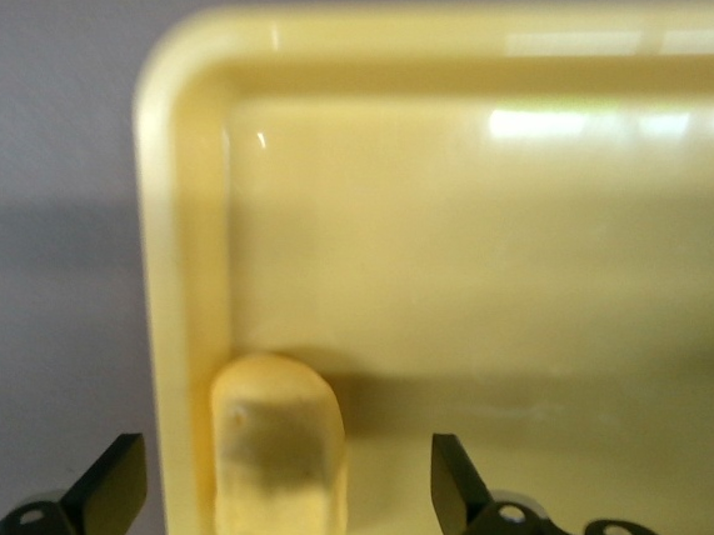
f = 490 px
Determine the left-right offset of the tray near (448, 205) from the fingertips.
Around 0.06 m to the right.
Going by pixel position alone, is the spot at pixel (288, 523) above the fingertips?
No.
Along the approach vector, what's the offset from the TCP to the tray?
About 0.04 m.
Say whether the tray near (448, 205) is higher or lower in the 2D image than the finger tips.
The tray near (448, 205) is higher in the 2D image.
